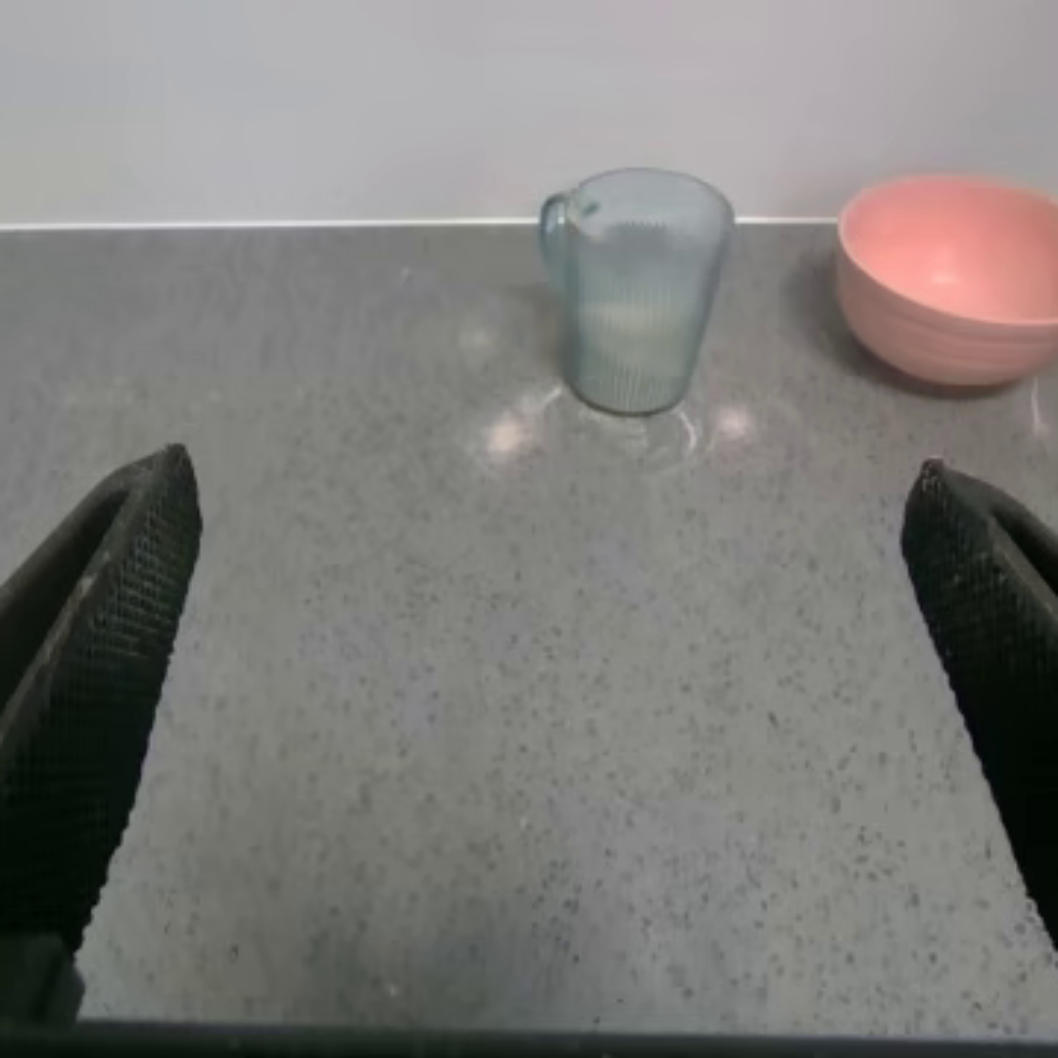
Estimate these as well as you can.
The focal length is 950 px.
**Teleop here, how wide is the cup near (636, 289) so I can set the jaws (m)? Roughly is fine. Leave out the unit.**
0.09

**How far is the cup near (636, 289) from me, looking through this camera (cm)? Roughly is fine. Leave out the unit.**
46

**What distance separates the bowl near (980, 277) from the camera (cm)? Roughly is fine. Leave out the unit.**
56

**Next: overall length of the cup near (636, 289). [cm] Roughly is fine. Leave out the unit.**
13

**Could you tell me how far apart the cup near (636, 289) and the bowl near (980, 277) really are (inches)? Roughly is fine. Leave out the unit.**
10

